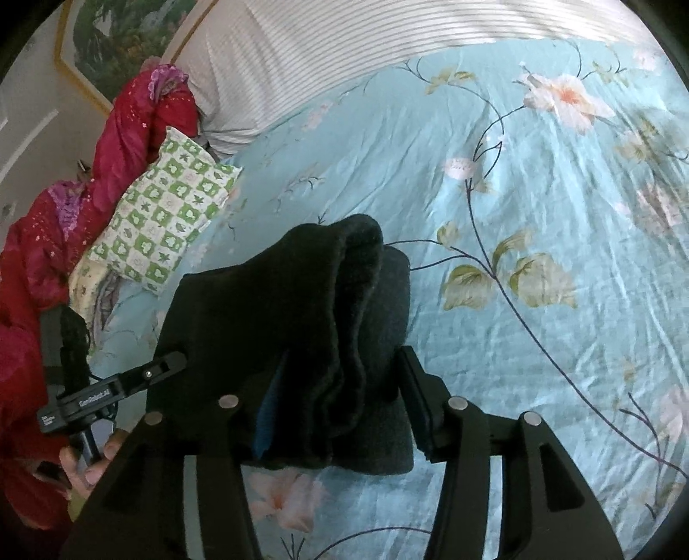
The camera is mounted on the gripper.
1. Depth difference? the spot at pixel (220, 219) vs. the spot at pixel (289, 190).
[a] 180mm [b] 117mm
b
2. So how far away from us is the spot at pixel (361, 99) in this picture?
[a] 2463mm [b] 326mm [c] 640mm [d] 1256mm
b
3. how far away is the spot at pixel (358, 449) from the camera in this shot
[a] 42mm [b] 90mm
b
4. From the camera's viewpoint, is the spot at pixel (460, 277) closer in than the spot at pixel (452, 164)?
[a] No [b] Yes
b
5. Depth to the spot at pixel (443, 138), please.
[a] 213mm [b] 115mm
a
